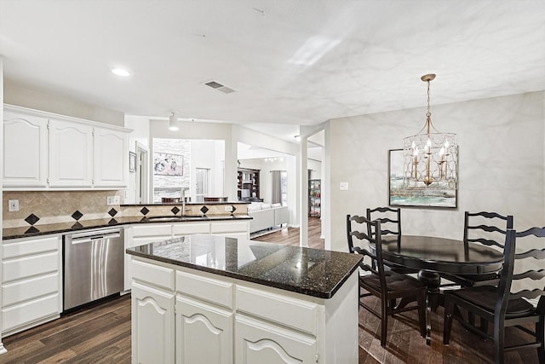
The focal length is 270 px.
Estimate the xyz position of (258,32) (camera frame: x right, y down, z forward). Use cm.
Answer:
(-10, -102, 184)

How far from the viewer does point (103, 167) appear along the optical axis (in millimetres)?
3406

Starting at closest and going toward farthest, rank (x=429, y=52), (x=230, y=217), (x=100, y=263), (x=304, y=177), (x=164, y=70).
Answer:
(x=429, y=52) < (x=164, y=70) < (x=100, y=263) < (x=230, y=217) < (x=304, y=177)

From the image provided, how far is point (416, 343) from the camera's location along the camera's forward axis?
226cm

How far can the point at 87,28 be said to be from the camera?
1.80 m

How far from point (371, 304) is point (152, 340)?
231 centimetres

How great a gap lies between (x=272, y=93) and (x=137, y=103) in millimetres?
1810

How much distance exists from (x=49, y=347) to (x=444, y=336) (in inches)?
129

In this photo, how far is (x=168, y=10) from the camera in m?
1.61

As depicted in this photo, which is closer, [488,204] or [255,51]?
[255,51]

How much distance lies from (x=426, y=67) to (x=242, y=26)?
168 cm

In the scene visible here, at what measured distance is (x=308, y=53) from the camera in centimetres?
213

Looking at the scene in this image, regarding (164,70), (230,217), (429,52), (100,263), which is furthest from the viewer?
(230,217)

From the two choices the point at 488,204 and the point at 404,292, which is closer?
the point at 404,292

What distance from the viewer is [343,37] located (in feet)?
6.23

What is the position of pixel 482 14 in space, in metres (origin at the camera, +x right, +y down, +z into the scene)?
(1.28, -1.02, 1.64)

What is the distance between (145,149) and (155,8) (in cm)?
481

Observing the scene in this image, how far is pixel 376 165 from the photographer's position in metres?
3.93

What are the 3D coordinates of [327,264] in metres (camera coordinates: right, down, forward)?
(0.31, 0.47, 1.54)

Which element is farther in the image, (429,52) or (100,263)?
(100,263)

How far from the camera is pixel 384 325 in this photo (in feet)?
7.29

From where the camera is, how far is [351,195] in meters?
4.13

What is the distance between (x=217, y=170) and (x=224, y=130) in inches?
123
